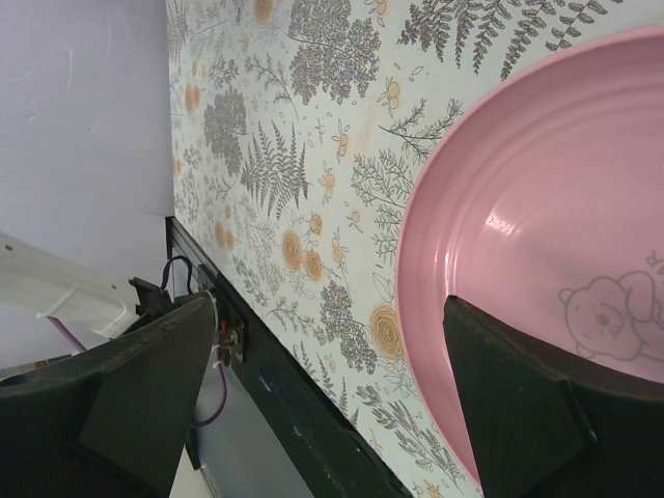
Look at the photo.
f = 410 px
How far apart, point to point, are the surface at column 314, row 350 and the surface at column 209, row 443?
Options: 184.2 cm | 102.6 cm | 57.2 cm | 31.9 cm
57.2 cm
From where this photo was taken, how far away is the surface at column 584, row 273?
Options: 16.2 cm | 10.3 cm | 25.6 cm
16.2 cm
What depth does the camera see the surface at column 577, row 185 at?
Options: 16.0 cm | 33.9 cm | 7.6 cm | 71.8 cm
16.0 cm
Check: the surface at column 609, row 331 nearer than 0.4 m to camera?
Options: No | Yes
Yes
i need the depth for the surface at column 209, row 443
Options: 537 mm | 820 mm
820 mm
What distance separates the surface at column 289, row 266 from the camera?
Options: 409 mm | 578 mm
409 mm
